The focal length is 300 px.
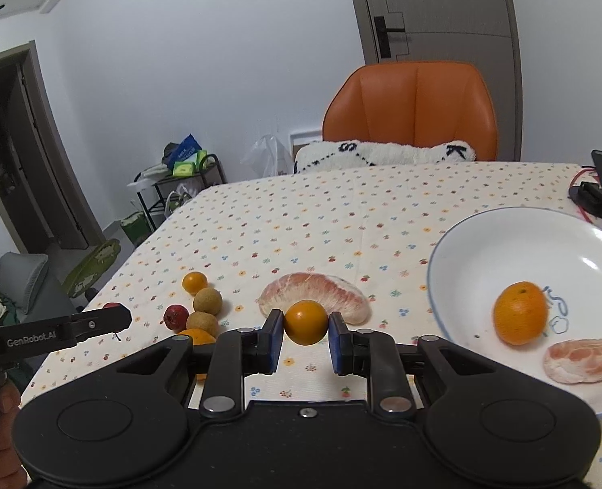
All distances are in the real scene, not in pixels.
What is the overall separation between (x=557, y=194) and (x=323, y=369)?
37.4 centimetres

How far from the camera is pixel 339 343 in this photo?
102 millimetres

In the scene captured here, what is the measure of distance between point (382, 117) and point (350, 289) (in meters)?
0.652

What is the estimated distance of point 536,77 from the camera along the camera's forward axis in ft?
3.151

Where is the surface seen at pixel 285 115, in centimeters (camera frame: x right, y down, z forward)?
(-9.4, -73.7, 162.0)

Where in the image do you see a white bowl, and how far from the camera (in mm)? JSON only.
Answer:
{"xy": [453, 258], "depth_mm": 211}

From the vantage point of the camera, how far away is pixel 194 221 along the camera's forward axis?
17.30 inches

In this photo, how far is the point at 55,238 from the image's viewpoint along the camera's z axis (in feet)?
8.014

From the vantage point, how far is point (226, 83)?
1561 millimetres

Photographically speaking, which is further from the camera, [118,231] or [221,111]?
[118,231]

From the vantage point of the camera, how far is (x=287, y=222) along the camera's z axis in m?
0.371

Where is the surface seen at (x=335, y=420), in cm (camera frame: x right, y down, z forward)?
(0.7, 3.5, 5.3)

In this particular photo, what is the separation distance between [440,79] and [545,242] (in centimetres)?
58.5

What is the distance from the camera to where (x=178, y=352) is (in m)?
0.081

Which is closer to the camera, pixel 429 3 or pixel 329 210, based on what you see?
pixel 329 210

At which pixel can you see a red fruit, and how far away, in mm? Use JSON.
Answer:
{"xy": [175, 317], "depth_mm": 242}

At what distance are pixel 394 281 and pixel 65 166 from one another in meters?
2.727

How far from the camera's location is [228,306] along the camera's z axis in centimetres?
26.6

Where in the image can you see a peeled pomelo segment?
(324, 296)

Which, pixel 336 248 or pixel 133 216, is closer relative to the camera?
pixel 336 248
